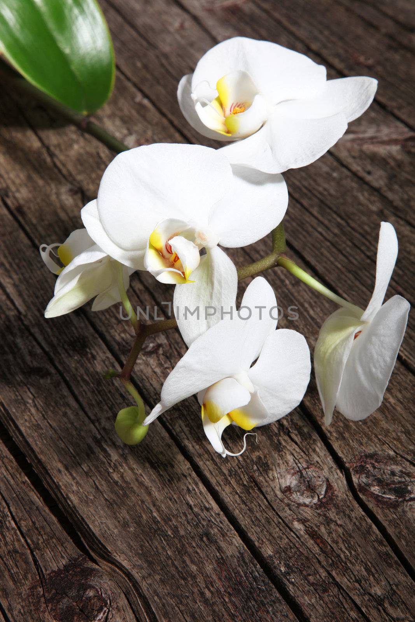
1. open gripper how much for the orchid lip at pixel (172, 252)? A rough figure will do. Use a full sentence.
Width-wise, the orchid lip at pixel (172, 252) comes in at 3 centimeters.
2. What would you say the width of the yellow orchid center at pixel (234, 106) is? A rough figure will do. Use a full sentence.
The real width of the yellow orchid center at pixel (234, 106) is roughly 3 centimeters.
3. Estimate the physical length of the green orchid stem at pixel (314, 283) from the picture. A rough figure will do. Use a full sentence.
The true length of the green orchid stem at pixel (314, 283), not its pixel size, is 4 centimeters.
4. Estimate how far from the lens the yellow orchid center at pixel (234, 106) is. A rough figure will do. Use a full sentence.
The yellow orchid center at pixel (234, 106) appears at a camera distance of 43 centimeters.
5. How far is the orchid lip at pixel (172, 252) located from the green orchid stem at pixel (314, 283)? A rough figure will do. Use a full sentence.
The direct distance between the orchid lip at pixel (172, 252) and the green orchid stem at pixel (314, 283) works out to 7 centimeters.
6. Give me the depth of the green orchid stem at pixel (314, 283). A rough figure will do. Use a full sentence.
The green orchid stem at pixel (314, 283) sits 40 centimeters from the camera.
